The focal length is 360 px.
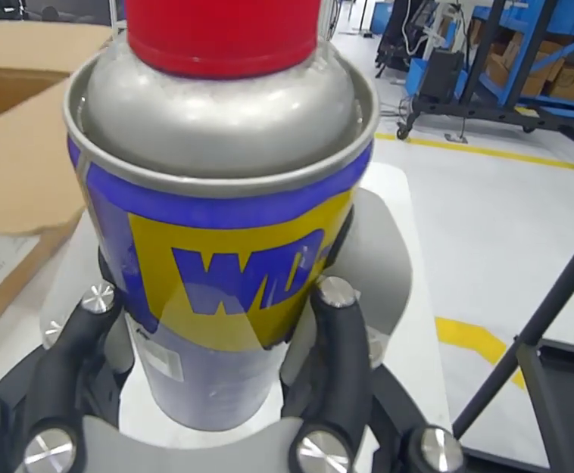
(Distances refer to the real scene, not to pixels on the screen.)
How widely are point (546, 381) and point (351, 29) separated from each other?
564.1cm

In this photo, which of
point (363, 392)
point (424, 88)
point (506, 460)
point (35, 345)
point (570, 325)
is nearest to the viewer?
point (363, 392)

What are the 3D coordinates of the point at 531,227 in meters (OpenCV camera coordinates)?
(1.070, -0.043, 1.792)

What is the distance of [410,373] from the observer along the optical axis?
0.310 meters

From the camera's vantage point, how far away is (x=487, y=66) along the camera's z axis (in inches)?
116.91

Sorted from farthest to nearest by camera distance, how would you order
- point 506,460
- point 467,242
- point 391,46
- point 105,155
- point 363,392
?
point 391,46
point 467,242
point 506,460
point 363,392
point 105,155

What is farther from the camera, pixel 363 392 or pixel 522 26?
pixel 522 26

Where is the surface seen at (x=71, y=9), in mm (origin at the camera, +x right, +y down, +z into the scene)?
(-2403, -2590, 3448)

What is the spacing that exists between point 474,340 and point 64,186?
1332 mm

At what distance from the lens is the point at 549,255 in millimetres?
1642

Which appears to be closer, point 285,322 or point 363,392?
point 363,392

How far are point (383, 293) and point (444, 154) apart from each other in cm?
242.8

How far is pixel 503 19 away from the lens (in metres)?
2.691

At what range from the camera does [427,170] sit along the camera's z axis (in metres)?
2.117

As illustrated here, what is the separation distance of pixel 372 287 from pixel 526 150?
283.1cm

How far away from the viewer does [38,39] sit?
35.9 cm

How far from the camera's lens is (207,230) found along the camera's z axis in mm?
61

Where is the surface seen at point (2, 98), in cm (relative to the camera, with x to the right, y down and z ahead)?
(-31.6, -15.5, 33.3)

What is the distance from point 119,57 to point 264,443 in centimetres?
7.4

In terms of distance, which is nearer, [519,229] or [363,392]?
[363,392]

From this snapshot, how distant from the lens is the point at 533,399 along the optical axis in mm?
570

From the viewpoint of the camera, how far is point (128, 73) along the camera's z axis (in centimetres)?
5.7

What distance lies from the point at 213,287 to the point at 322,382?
0.095ft
